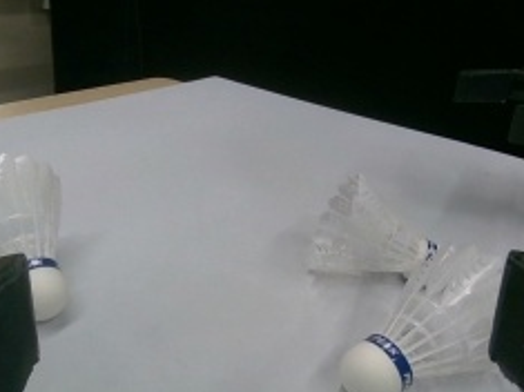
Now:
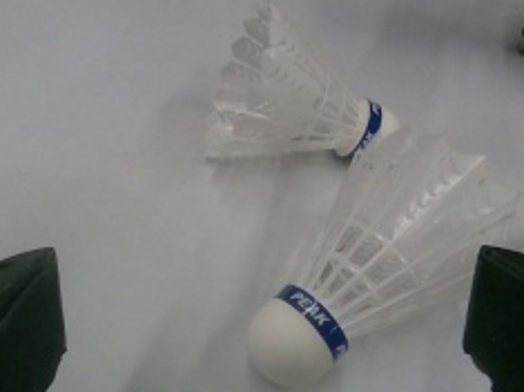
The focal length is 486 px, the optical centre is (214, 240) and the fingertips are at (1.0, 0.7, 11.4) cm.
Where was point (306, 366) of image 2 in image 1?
[382, 385]
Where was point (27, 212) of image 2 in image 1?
[186, 289]
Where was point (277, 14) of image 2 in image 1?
[363, 177]
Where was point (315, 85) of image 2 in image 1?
[388, 224]
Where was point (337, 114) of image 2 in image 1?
[404, 246]
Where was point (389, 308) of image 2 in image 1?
[441, 353]
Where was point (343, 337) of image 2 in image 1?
[409, 368]
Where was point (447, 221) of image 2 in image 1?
[478, 294]
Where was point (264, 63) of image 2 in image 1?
[352, 205]
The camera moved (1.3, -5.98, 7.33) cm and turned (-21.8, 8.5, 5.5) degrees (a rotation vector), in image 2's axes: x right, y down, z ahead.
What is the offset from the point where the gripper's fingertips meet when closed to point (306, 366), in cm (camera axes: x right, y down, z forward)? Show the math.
Match in image 1: (382, 385)
Lens distortion: small
Corrected for the turn = (382, 385) rotated by (21.8, -8.5, -5.5) degrees = (304, 182)
Shift in y = 182 − 366 = -184 px
Pixels from centre = 182 − 240 = -58 px
Depth = (focal length × move down − pixels from centre × move ahead) / shift = (486 × (-5.98) − (-58) × 7.33) / (-184) = (-2906.28 − (-425.14)) / (-184) = -2481.14 / (-184) = 13.5 cm
Right of the camera = (x − centre x) × depth / focal length = (306 − 214) × 13.5 / 486 = 2.6 cm
Down from the camera = (y − centre y) × depth / focal length = (366 − 240) × 13.5 / 486 = 3.5 cm
Offset = (right, down, depth) − fingertips = (2.6, 3.5, 13.5) − (1.0, 0.7, 11.4) = (1.6, 2.8, 2.1) cm
Would the fingertips close on that exact spot? no
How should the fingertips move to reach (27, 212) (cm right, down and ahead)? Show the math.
Match in image 1: (186, 289)
Lens distortion: small
Corrected for the turn = (186, 289) rotated by (21.8, -8.5, -5.5) degrees = (105, 106)
Shift in y = 106 − 212 = -106 px
Pixels from centre = 106 − 240 = -134 px
Depth = (focal length × move down − pixels from centre × move ahead) / shift = (486 × (-5.98) − (-134) × 7.33) / (-106) = (-2906.28 − (-982.22)) / (-106) = -1924.06 / (-106) = 18.2 cm
Right of the camera = (x − centre x) × depth / focal length = (27 − 214) × 18.2 / 486 = -7.0 cm
Down from the camera = (y − centre y) × depth / focal length = (212 − 240) × 18.2 / 486 = -1.0 cm
Offset = (right, down, depth) − fingertips = (-7.0, -1.0, 18.2) − (1.0, 0.7, 11.4) = (-8.0, -1.7, 6.8) cm
Would the fingertips close on that exact spot? no
